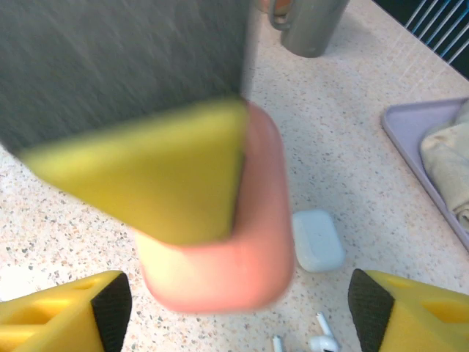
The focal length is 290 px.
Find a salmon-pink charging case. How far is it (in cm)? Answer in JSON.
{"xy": [243, 273], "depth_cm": 7.3}
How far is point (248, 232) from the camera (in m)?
0.071
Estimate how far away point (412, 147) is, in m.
0.370
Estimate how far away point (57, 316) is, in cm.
6.2
